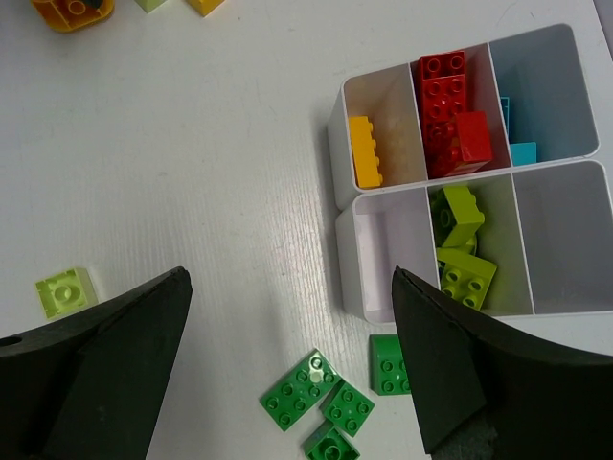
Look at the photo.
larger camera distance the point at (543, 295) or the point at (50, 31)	The point at (50, 31)
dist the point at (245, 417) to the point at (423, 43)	16 inches
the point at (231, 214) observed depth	13 inches
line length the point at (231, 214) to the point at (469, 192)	8 inches
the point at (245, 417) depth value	12 inches
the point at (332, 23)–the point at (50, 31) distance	10 inches
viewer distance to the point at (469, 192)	10 inches
